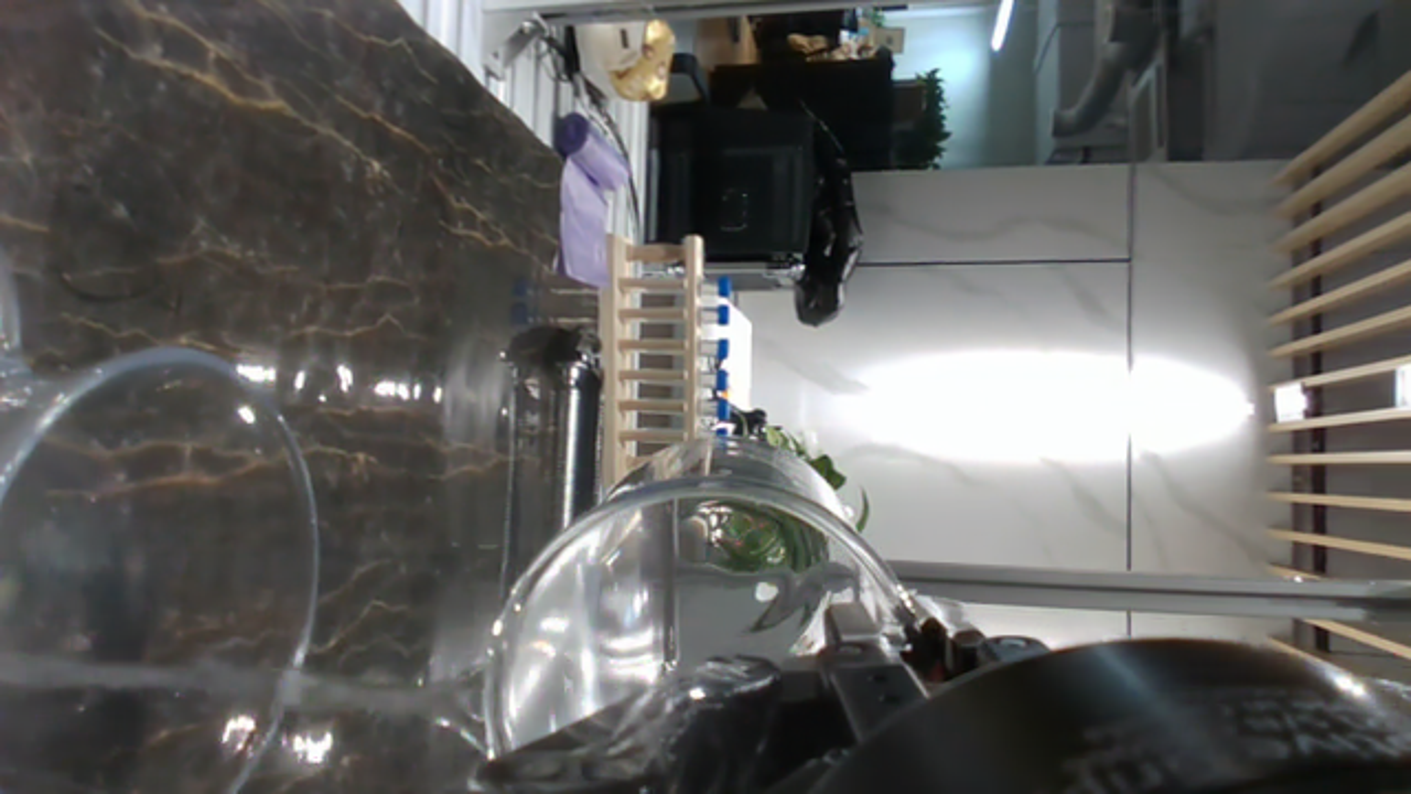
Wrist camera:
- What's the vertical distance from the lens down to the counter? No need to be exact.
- 10 inches
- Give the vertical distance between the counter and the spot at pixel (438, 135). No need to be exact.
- 0 inches
